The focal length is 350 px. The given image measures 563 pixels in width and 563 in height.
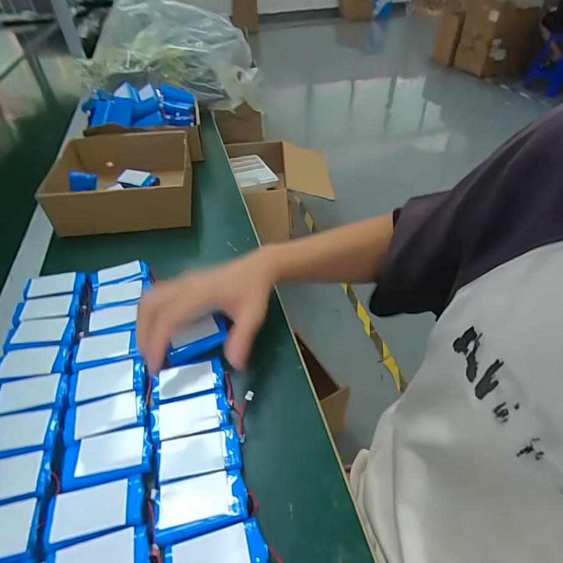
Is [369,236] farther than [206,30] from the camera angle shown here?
No

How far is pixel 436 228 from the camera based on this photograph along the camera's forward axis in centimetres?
31.6

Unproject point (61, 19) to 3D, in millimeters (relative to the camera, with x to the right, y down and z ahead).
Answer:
(-620, -738, 992)

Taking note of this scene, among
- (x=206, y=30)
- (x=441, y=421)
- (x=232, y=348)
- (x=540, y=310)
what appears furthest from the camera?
(x=206, y=30)

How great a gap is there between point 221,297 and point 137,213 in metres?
0.24

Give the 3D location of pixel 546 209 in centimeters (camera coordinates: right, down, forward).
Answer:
(15.7, -4.2, 20.8)

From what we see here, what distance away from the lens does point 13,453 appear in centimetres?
28.7

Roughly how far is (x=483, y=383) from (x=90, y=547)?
0.959ft

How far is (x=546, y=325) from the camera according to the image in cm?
19.9

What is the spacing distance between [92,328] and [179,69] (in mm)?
701

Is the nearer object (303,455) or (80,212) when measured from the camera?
(303,455)

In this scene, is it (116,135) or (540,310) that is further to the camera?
(116,135)

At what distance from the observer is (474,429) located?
240mm

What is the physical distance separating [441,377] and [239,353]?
18.1cm

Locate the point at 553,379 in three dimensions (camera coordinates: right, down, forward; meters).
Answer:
(0.149, 0.054, 0.193)

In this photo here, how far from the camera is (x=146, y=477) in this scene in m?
0.29

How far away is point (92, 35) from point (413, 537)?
180.3 cm

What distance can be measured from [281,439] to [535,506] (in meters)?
0.19

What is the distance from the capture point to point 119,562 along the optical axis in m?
0.24

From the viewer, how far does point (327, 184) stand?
1.91m

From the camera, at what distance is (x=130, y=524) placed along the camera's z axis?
0.26 m

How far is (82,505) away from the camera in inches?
10.31

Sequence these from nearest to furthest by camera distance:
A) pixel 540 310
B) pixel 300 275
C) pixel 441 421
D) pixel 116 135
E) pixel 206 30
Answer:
pixel 540 310, pixel 441 421, pixel 300 275, pixel 116 135, pixel 206 30
